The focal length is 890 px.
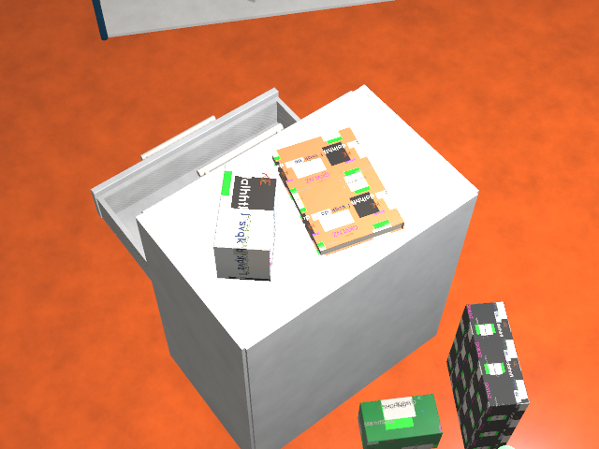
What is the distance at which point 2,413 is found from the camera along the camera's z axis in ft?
4.85

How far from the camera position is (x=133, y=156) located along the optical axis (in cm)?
178.4

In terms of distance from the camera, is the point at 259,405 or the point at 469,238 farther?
the point at 469,238

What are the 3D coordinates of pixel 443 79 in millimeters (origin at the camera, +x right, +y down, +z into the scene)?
(308, -312, 1911)

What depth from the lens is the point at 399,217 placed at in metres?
1.18

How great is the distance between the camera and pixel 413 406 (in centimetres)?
142.1

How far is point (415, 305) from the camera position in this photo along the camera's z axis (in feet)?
4.52

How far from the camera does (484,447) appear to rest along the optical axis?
1421 millimetres

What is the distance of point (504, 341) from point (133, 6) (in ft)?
3.86

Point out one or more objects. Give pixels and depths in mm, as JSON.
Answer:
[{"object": "box", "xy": [400, 423], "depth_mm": 1405}]

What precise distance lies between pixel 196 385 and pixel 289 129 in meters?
0.48

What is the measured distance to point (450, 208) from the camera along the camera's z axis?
3.955 ft

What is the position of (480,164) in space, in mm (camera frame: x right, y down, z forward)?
(362, -121, 1782)

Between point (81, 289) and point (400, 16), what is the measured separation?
94.7 cm

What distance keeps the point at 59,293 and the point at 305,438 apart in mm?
519

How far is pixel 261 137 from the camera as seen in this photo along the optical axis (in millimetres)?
1325

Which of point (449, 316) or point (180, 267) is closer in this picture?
point (180, 267)

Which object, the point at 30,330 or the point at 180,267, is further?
the point at 30,330
